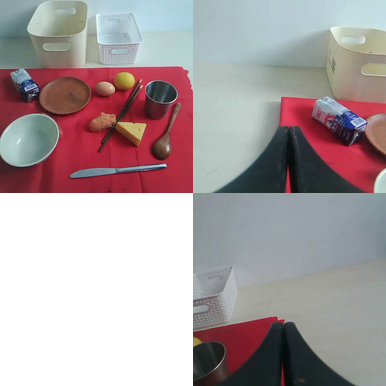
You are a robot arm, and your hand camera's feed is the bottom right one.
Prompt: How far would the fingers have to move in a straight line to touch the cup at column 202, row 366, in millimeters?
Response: Roughly 277 millimeters.

